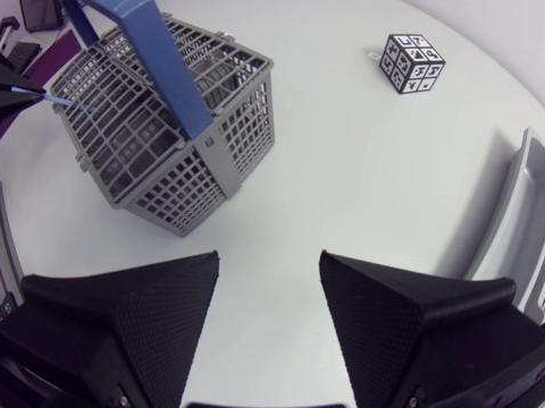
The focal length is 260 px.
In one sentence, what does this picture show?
A robot or hand-held gripper's two dark jaws reach over a white table that holds a grey plastic basket with a blue handle, a patterned black-and-white cube and part of a grey tray-like object.
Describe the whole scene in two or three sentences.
The view looks down on a white tabletop, with two black textured gripper fingers at the bottom. A grey lattice basket with a blue handle stands at the upper left, and a small cube with black-and-white markings sits at the upper right. Part of a grey tray-like object is visible at the right edge, and some dark equipment shows at the left edge.
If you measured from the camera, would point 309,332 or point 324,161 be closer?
That would be point 309,332.
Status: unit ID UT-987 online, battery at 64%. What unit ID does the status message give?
UT-987
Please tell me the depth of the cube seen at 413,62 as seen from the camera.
It's about 9.5 inches away.
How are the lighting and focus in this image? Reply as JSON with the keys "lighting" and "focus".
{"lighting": "bright, with soft shadows", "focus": "mostly clear, slightly soft"}
